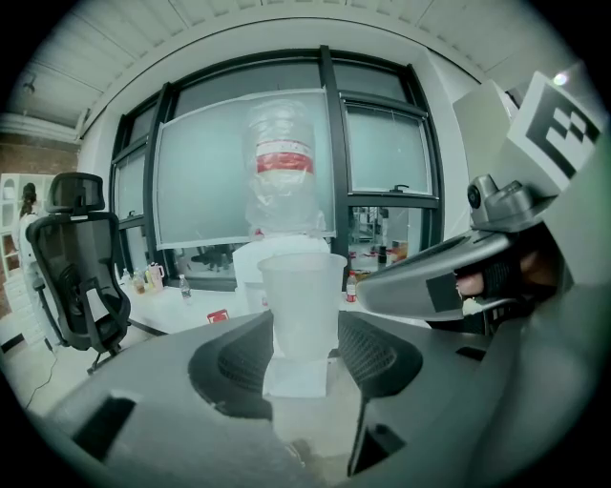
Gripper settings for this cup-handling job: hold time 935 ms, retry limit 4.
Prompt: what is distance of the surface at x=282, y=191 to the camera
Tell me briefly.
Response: It's 413mm away.

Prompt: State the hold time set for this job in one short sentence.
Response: The hold time is set to 935 ms.

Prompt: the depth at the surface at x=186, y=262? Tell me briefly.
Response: Close to 1193mm.

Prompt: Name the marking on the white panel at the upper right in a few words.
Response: black-and-white square marker pattern

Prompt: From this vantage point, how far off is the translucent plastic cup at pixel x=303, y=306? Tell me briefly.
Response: 89mm or so.

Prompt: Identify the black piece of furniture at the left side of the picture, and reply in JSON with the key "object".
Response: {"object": "office chair"}

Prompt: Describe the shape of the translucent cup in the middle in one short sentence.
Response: The cup is round and tapers so that it is wider at the top than at the bottom.

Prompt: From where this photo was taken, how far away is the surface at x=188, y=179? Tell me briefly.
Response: I'd estimate 936mm.

